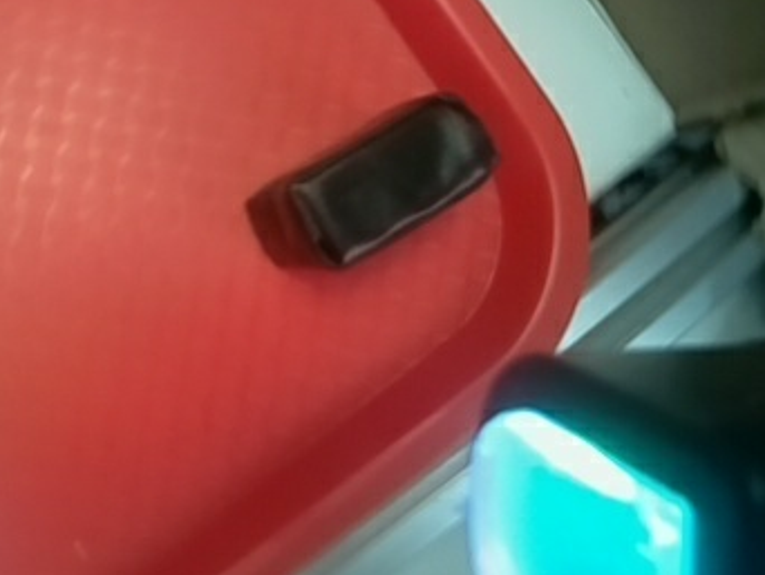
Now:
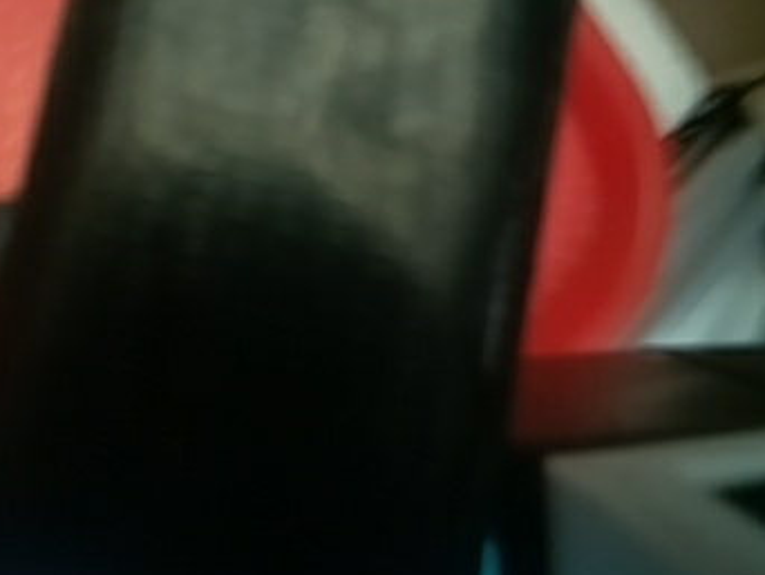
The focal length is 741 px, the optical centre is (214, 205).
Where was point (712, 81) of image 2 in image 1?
[674, 119]
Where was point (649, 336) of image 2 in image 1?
hidden
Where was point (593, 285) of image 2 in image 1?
[482, 339]
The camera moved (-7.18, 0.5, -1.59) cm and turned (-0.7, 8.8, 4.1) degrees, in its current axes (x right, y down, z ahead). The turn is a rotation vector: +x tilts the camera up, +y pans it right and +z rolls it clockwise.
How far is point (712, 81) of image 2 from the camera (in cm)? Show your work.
Same point in image 1: (674, 119)
Lens distortion: too large to triangulate
Estimated depth ≈ 25.0 cm
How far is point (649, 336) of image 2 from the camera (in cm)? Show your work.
Same point in image 1: hidden, so can't triangulate
Estimated depth ≈ 22.3 cm
